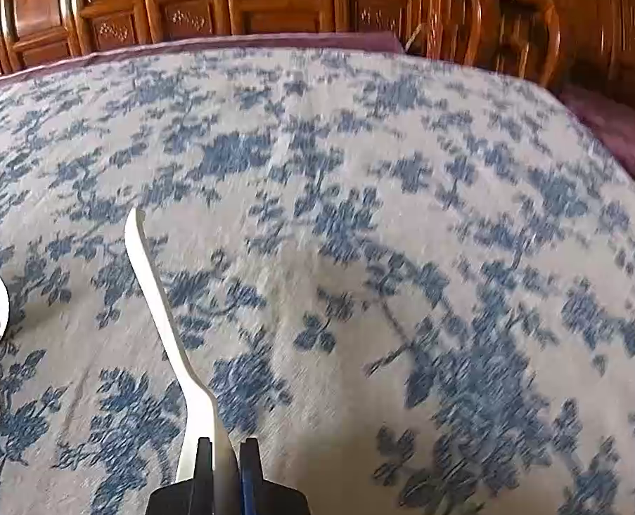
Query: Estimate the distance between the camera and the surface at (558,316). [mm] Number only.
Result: 189
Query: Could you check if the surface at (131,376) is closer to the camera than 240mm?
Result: yes
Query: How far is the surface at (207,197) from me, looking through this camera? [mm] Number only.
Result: 239
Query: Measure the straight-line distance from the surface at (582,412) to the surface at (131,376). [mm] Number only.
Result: 187
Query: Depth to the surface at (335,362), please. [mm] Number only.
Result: 161
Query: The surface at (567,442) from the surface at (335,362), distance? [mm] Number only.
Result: 102
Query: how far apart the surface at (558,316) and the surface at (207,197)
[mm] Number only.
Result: 196
